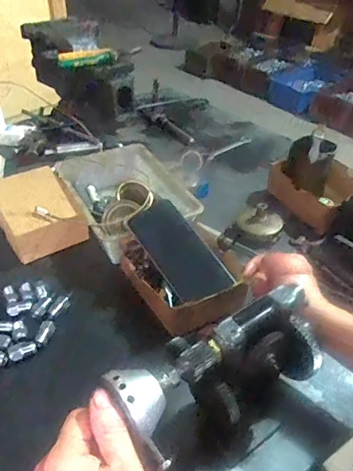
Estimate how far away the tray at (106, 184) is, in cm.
70.5
